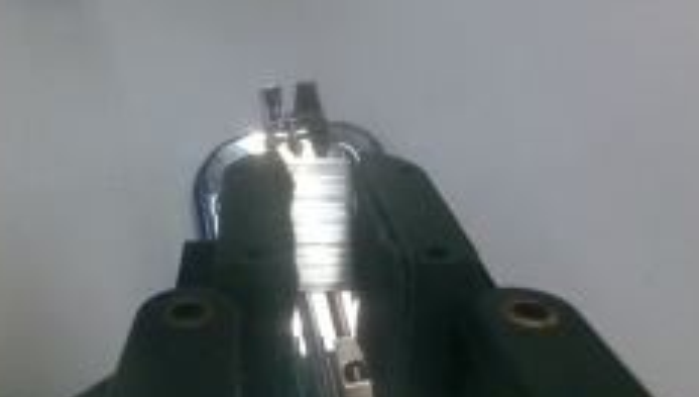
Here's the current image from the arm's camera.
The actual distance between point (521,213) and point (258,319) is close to 5.4 inches.
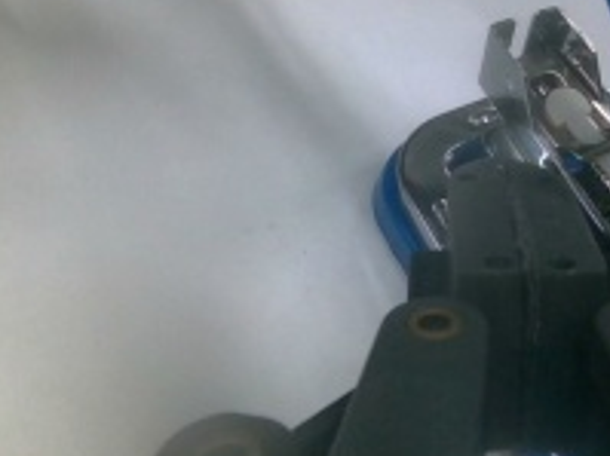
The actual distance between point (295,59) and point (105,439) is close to 3.6 inches.
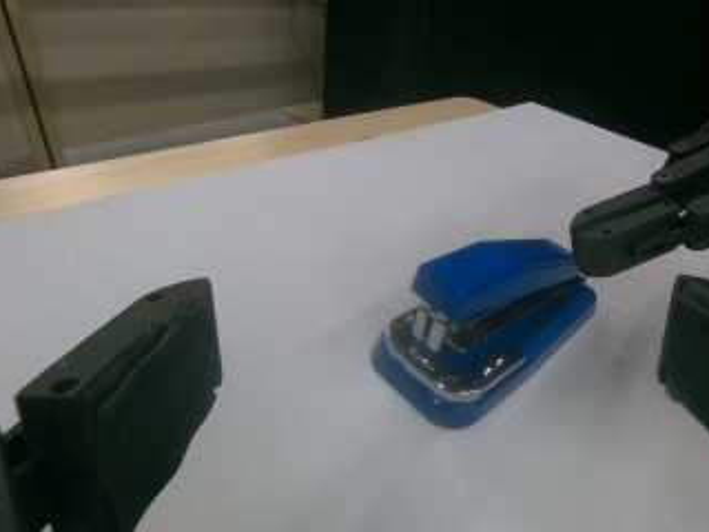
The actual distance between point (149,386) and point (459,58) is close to 43.6 inches.
